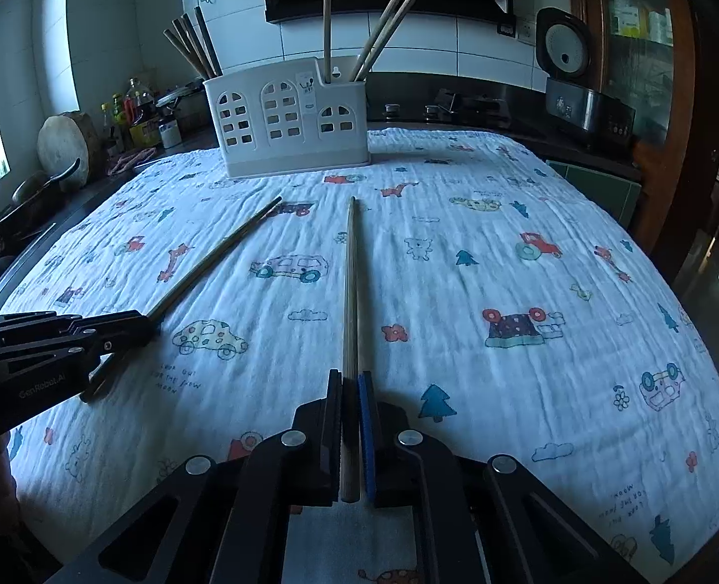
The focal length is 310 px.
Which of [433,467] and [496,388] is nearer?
[433,467]

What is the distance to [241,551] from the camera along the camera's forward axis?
0.123 feet

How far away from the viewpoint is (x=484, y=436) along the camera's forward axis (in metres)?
0.110

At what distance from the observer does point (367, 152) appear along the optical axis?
349mm

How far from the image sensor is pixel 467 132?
50.1 cm

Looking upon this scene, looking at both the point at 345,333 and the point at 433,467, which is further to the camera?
the point at 345,333

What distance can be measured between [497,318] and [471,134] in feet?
1.581

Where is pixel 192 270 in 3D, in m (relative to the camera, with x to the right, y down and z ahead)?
(-0.119, -0.016, 0.197)

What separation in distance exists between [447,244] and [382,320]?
8.8 cm

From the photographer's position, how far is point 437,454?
70 millimetres

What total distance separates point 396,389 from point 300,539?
0.076 metres

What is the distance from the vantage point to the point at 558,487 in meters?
0.086

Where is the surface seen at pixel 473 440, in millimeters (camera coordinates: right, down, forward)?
(48, 60, 109)

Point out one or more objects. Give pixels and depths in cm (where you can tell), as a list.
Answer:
- round wooden block (66, 144)
- dark chopstick (218, 253): 21.5 cm
- pale wooden chopstick (350, 273): 18.7 cm
- rice cooker (565, 50)
- holder (291, 115): 30.6 cm
- dark appliance (589, 110)

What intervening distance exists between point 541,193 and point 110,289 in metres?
0.449

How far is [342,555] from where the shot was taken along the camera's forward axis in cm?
7.8

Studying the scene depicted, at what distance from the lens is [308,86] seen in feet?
0.925

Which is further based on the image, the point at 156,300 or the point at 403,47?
the point at 403,47
